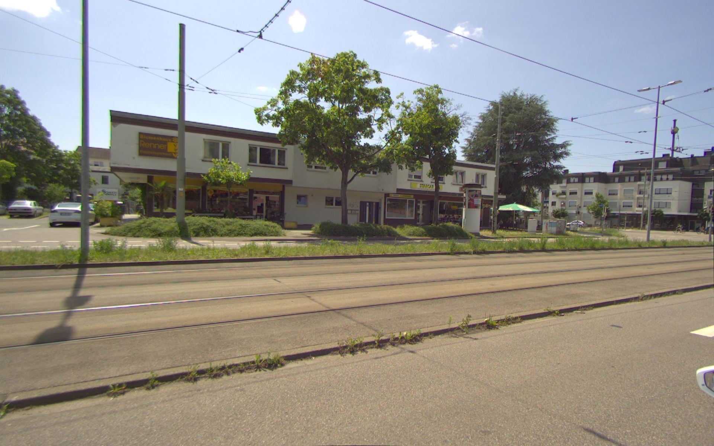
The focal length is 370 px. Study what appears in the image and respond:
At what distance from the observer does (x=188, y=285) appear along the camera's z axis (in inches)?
270

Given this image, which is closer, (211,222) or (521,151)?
(211,222)

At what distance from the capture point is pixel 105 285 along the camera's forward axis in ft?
21.8

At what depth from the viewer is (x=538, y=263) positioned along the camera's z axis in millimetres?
12089

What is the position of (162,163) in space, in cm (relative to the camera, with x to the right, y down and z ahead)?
(-1323, -399, 2453)

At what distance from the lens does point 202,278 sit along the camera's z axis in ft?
25.0

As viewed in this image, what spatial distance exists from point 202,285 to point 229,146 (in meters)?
21.8

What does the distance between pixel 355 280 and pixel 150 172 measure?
76.8ft

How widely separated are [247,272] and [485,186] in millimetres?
36270

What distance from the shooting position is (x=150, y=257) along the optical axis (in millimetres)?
9210

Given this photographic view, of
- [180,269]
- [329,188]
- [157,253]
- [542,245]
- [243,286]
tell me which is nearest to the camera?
[243,286]

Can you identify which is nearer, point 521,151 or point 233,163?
point 233,163

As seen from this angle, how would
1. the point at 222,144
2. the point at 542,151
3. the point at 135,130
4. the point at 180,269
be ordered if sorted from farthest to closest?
the point at 542,151, the point at 222,144, the point at 135,130, the point at 180,269

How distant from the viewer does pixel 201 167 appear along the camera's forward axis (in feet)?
84.6

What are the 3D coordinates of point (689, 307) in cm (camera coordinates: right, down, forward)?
(618, 147, 686)

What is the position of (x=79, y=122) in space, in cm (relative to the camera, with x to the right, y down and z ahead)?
(-702, -247, 917)

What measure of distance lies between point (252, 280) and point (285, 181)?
22802 millimetres

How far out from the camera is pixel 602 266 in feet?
39.8

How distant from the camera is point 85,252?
8.92m

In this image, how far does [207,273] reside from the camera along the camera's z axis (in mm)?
8103

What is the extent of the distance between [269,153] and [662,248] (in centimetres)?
2630

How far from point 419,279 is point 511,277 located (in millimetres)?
2622

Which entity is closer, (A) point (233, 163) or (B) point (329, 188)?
(A) point (233, 163)
